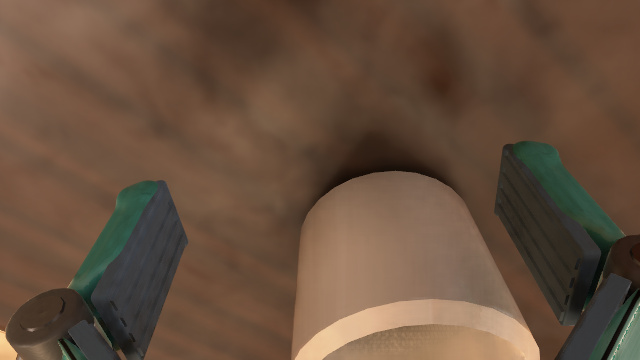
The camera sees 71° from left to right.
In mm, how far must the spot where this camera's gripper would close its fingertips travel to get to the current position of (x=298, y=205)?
58

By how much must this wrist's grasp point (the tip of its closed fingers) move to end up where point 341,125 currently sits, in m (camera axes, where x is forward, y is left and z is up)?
(0.034, -0.004, 0.025)

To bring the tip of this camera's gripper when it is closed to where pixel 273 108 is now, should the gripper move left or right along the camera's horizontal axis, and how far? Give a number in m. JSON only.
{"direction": "left", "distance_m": 0.022}

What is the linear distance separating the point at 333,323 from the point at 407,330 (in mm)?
84

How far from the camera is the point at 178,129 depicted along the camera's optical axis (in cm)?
17.0

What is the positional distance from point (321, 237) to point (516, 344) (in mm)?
71

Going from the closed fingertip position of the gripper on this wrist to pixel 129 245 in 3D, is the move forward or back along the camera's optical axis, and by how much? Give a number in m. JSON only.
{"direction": "back", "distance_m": 0.028}

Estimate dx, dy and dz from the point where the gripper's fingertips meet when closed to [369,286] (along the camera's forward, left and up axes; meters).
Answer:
(-0.006, -0.010, -0.027)

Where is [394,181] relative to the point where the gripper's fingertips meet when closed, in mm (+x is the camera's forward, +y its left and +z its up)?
(34, -24, 4)

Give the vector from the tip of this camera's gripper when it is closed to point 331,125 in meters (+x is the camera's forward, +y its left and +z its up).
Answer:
(0.034, 0.000, 0.025)

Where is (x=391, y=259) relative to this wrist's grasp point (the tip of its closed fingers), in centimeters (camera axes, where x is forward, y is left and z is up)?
(0.0, -1.7, -2.0)

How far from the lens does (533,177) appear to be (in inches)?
4.42

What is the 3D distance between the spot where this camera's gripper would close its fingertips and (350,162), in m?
0.05

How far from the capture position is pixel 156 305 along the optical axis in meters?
0.12

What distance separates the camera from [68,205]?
0.624 ft

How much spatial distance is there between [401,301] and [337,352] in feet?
0.24

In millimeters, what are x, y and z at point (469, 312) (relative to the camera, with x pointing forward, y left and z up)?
(123, -41, -36)

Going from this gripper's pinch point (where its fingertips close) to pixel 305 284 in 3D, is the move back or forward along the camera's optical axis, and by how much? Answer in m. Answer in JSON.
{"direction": "forward", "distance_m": 0.018}

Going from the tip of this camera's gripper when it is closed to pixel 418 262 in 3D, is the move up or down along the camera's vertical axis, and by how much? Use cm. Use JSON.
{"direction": "down", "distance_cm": 2.0}

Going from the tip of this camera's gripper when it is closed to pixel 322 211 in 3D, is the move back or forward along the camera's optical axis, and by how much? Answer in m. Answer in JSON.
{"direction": "forward", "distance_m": 0.039}
